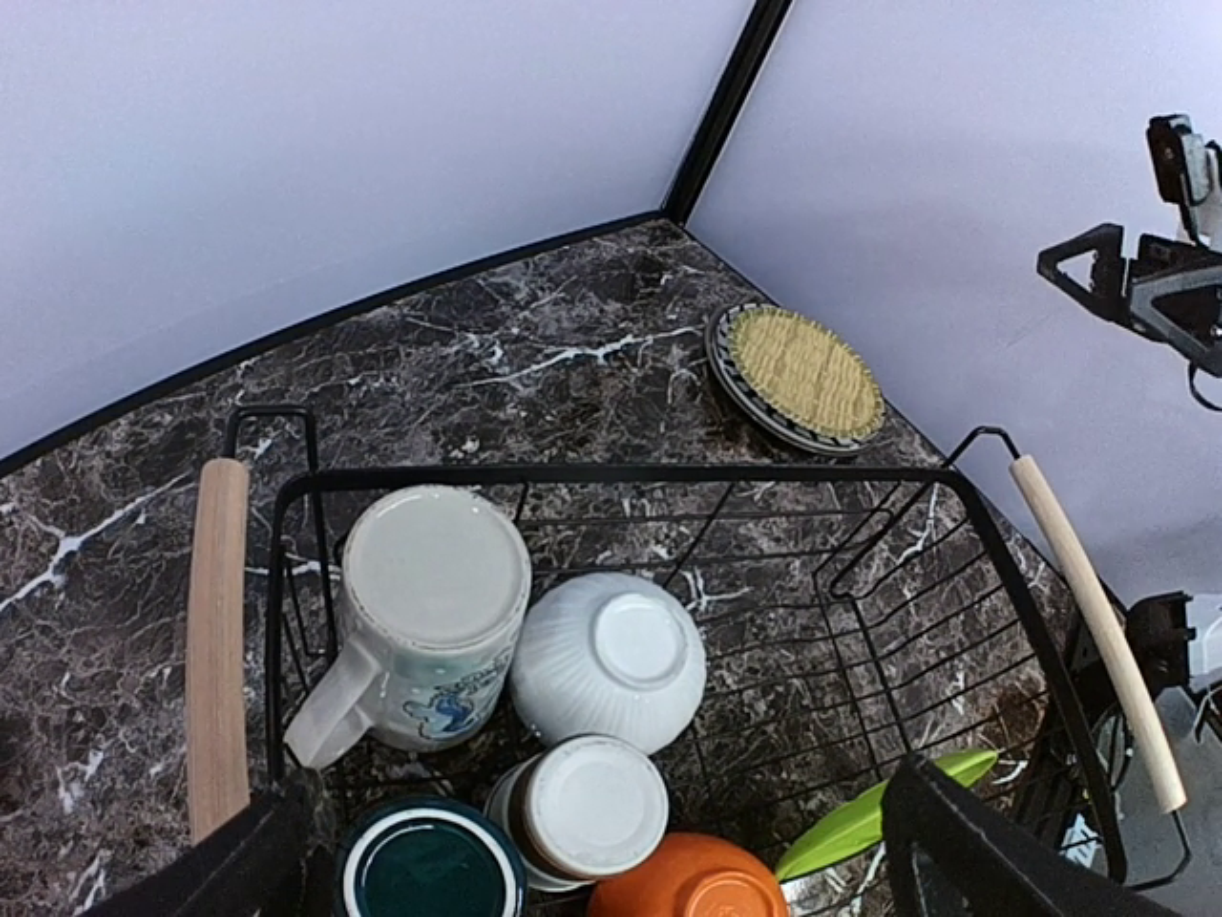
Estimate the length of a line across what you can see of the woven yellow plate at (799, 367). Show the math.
Real span ≈ 18.0 cm
Opposite edges: (739, 316), (876, 433)
Apparent span = √((876 − 739)² + (433 − 316)²) = 180 px
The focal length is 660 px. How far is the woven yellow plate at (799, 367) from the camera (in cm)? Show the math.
Depth = focal length × real span / apparent span = 660 × 18.0 / 180 = 66.0 cm
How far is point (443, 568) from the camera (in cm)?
24.6
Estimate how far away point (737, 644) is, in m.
0.456
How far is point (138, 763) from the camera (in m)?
0.282
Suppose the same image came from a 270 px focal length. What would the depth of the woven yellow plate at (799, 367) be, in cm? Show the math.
Depth = focal length × real span / apparent span = 270 × 18.0 / 180 = 27.0 cm
